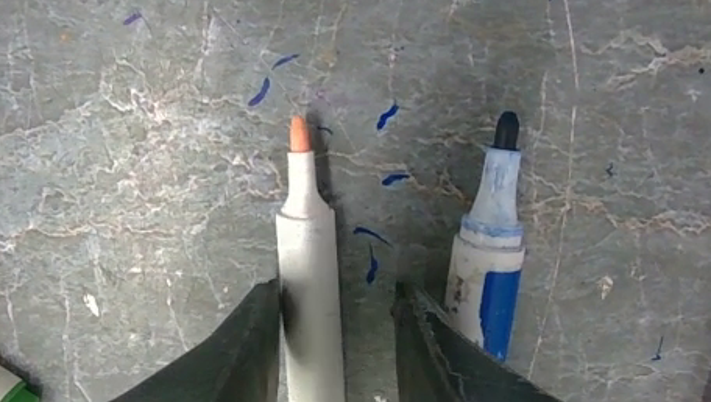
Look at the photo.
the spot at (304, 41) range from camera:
0.142m.
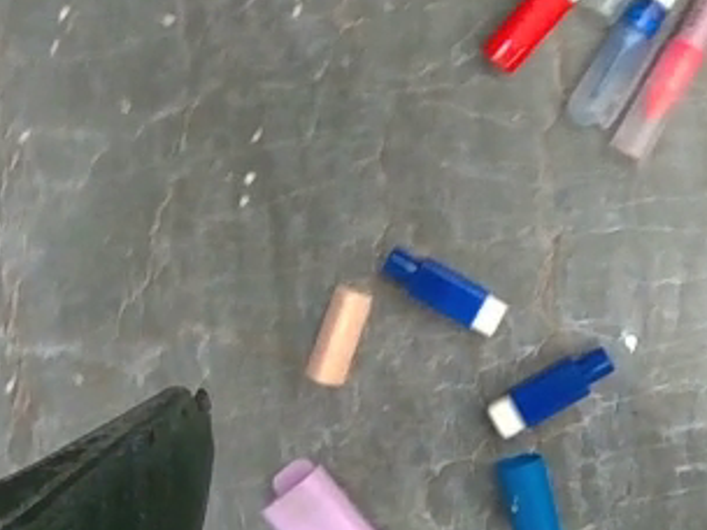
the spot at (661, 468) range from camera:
0.315m.
